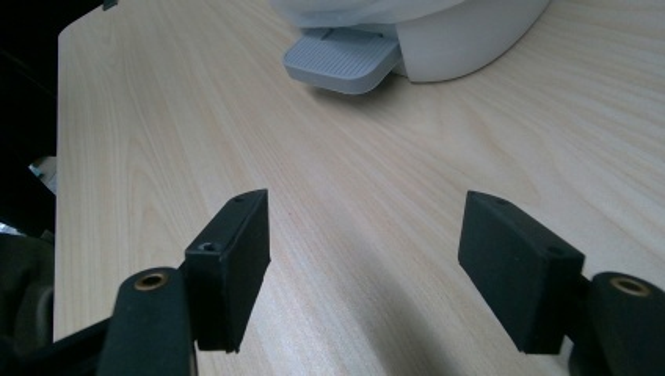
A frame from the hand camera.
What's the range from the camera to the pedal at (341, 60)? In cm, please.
18.7
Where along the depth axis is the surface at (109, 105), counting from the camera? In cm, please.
31.1
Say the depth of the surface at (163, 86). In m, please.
0.296
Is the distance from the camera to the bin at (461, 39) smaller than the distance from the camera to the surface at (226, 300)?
Nope
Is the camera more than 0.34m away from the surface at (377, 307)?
Nope
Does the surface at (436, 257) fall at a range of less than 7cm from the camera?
Nope
